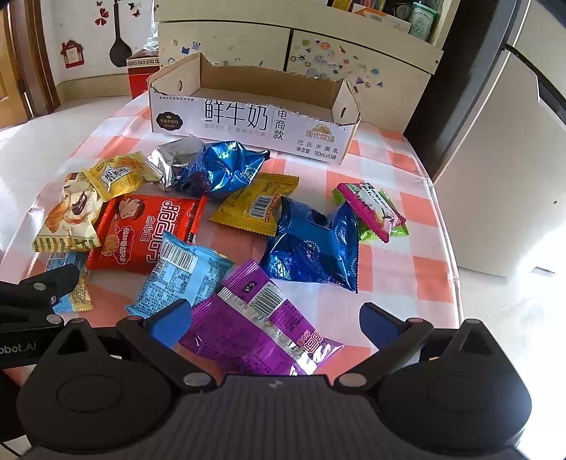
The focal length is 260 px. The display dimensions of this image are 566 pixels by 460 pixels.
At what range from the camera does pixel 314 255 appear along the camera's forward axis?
213 mm

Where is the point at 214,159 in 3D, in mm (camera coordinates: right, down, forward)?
(-55, -74, 224)

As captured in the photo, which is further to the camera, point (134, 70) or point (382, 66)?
point (134, 70)

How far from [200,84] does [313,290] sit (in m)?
0.442

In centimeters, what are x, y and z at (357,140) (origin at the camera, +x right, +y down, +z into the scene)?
(13.7, -17.2, 40.8)

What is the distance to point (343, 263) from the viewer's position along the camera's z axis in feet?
0.689

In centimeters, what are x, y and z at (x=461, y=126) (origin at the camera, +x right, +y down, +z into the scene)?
(35.0, -21.9, 37.2)

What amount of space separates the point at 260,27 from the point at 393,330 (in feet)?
1.579

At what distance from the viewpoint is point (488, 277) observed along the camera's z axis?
644 mm

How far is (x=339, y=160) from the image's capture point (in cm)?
33.3

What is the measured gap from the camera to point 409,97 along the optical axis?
397mm

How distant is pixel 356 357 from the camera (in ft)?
0.677

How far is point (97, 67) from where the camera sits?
0.799 meters

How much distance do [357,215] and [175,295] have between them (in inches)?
6.82

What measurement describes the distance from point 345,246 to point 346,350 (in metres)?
0.090

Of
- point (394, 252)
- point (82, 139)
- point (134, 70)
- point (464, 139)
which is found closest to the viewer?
point (394, 252)

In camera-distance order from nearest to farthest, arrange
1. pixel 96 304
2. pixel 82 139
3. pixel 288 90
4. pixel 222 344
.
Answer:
pixel 222 344 < pixel 96 304 < pixel 288 90 < pixel 82 139

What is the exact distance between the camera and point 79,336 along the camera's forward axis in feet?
0.228

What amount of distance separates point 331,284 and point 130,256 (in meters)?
0.186

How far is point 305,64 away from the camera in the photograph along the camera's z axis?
1.289 feet

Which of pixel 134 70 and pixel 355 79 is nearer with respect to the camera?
pixel 355 79

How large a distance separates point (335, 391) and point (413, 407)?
1.8 centimetres

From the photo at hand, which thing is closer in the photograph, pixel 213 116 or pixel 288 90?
pixel 213 116
